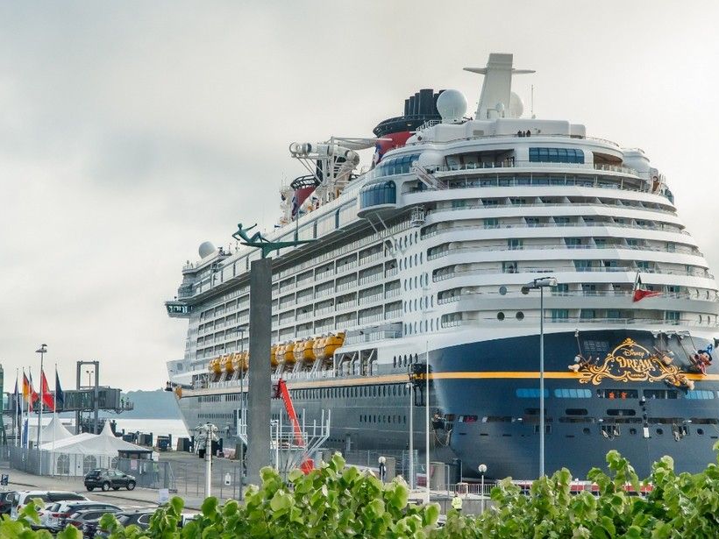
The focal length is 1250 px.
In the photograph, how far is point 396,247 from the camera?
226ft

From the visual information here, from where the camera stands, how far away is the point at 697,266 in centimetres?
6164

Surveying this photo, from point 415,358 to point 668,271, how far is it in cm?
1307

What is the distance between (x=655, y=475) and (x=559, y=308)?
42.7 m

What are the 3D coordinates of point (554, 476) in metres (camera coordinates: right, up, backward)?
(2.44, -2.58, -15.60)

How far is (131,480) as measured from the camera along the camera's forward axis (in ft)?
210

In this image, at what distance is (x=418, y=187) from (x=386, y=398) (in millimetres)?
11444

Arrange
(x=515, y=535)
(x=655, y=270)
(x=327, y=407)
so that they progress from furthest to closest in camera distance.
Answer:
1. (x=327, y=407)
2. (x=655, y=270)
3. (x=515, y=535)

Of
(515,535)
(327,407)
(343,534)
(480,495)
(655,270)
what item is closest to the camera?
(343,534)

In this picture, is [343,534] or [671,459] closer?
[343,534]

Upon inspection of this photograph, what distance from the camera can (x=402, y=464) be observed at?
61.3 m

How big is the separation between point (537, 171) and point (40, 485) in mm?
30921

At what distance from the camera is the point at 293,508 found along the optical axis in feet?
40.0

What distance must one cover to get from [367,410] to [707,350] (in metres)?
19.5

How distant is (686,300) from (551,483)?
148 ft

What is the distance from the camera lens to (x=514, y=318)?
193 ft

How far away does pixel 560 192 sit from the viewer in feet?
205

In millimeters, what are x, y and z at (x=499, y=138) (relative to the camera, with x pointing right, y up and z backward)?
(7358, 6871, -65774)

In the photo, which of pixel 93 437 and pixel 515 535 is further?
pixel 93 437

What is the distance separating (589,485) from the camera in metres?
53.8

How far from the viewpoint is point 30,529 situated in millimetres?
9373

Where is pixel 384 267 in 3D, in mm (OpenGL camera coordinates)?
(1426, 100, -71237)

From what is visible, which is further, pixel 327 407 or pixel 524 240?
pixel 327 407
